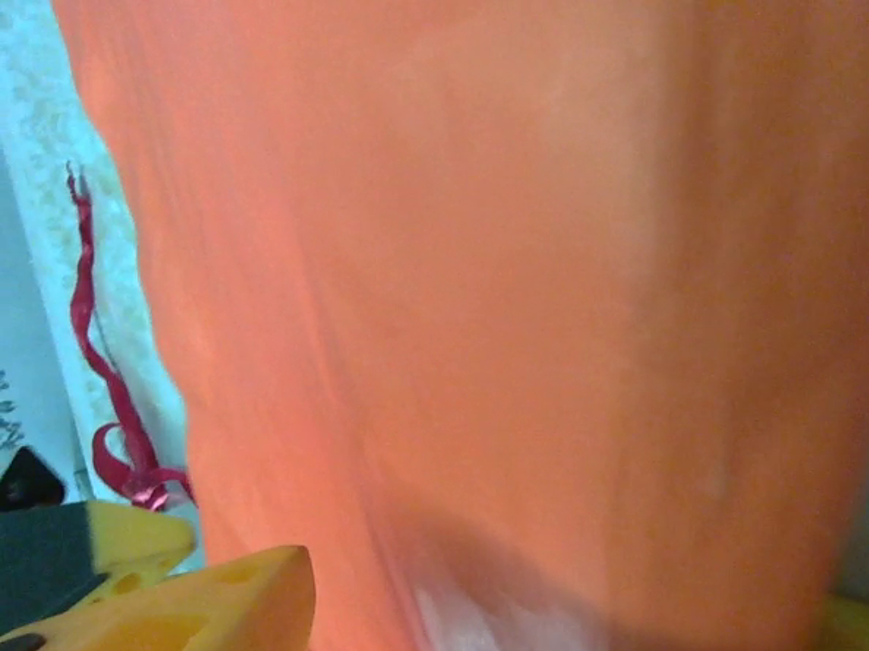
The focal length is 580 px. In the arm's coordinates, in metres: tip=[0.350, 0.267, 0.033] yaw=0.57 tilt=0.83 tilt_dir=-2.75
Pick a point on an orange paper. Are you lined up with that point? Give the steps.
Orange paper: at (483, 293)
Spot straight below the gripper: (536, 534)
Error right in the image: about -0.014 m
Error up in the image: about 0.042 m
Image right, in the arm's axes = (cos(yaw), sin(yaw)) = (cos(0.57), sin(0.57)) = (0.842, 0.540)
Image up, in the arm's axes = (-sin(yaw), cos(yaw)) = (-0.540, 0.842)
Move = error right * image right + error up * image up = -0.014 * (0.842, 0.540) + 0.042 * (-0.540, 0.842) = (-0.034, 0.028) m
Goal = tip + move = (0.350, 0.267) + (-0.034, 0.028) = (0.316, 0.295) m
Distance to move = sqrt((-0.034)^2 + 0.028^2) = 0.044 m
Lined up (within 0.02 m)? 0.044 >= 0.02, so no
